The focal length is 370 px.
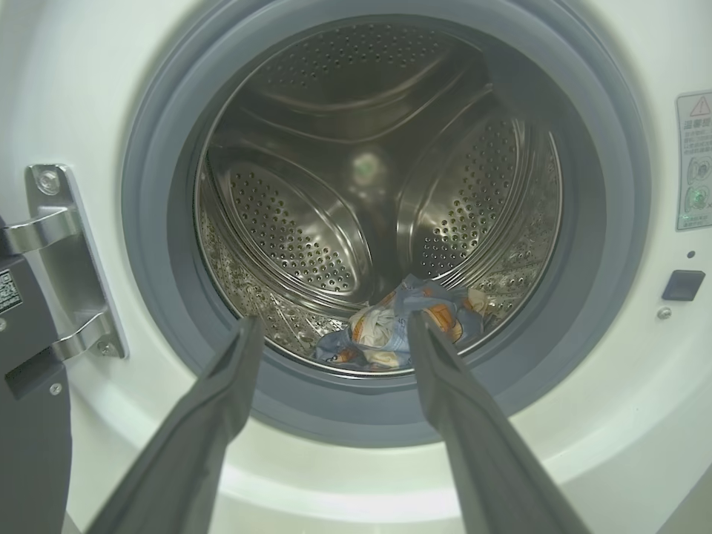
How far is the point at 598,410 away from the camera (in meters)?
0.29

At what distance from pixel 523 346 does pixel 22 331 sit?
1.073 feet

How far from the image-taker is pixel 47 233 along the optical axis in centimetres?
19.1

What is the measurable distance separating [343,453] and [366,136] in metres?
0.36

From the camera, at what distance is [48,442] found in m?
0.21

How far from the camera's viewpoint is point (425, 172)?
0.51 m

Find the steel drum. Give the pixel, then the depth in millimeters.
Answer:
(330, 193), 512 millimeters

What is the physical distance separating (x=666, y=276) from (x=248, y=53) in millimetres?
284

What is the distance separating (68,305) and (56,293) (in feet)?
0.04

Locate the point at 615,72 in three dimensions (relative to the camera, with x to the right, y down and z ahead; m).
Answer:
(0.130, -0.098, 0.181)

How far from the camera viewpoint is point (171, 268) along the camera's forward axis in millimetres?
227

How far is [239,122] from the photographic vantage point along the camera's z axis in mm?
460

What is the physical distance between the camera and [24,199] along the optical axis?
196 mm

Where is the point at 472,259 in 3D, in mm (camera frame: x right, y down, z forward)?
(182, -12, 585)

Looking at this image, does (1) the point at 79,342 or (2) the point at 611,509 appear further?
(2) the point at 611,509

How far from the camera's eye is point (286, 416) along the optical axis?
295 millimetres

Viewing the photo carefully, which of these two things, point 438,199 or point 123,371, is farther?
point 438,199

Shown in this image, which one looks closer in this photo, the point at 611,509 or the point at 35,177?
the point at 35,177
